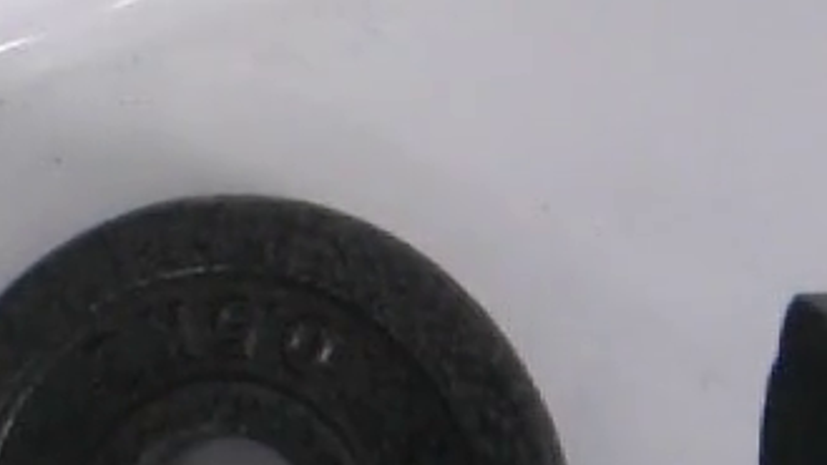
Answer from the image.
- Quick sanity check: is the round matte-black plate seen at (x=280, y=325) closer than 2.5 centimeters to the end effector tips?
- no
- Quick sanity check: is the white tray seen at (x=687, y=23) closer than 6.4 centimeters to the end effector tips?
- no
